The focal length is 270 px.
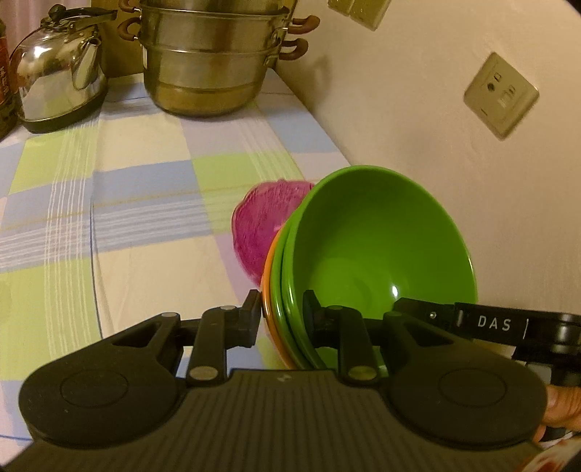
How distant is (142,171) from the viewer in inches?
14.83

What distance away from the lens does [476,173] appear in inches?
11.78

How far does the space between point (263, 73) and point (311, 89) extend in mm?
157

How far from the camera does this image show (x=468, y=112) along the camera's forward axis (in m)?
0.28

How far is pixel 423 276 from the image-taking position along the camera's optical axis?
0.19 meters

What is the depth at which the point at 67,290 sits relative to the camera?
25.0 centimetres

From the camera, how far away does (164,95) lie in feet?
1.39

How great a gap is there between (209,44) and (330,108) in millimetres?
297

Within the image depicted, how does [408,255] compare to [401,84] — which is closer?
[408,255]

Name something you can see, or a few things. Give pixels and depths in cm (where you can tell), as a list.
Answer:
- socket (501, 94)
- steel steamer pot (214, 62): 38.0 cm
- pink glass bowls (265, 218)
- kettle (58, 76)

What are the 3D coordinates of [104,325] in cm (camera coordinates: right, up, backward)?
(-20.3, -10.9, -24.5)

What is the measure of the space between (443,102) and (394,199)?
26.3cm

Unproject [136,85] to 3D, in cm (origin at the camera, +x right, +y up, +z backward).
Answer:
(-34.1, 33.4, -49.7)

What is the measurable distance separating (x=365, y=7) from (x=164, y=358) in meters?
0.58

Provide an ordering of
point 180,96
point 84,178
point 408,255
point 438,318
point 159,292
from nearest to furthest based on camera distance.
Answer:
point 438,318 → point 408,255 → point 159,292 → point 84,178 → point 180,96

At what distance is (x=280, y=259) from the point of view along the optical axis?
132 mm

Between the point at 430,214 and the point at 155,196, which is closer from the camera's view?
the point at 430,214

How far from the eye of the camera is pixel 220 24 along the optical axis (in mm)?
326
